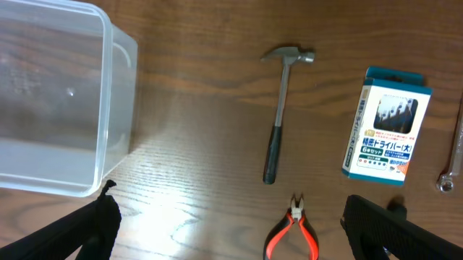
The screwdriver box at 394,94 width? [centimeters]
7.9cm
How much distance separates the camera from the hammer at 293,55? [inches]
11.5in
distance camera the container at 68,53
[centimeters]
30.7cm
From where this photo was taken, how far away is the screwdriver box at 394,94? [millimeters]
291mm
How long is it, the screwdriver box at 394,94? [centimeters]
15.0cm
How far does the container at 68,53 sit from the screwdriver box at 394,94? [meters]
0.424m
